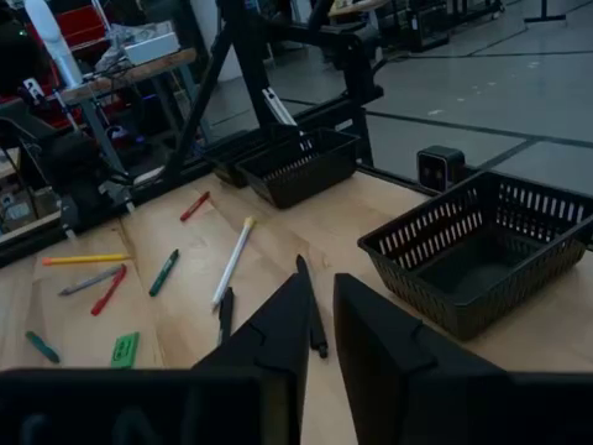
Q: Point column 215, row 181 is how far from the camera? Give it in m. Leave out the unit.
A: 0.723
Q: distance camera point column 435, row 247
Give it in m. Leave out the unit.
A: 0.369
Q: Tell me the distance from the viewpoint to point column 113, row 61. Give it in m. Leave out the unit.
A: 2.304
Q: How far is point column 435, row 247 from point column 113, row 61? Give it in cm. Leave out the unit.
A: 246.8
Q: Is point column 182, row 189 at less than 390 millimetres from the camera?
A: No.
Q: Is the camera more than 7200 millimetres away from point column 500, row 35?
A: No.
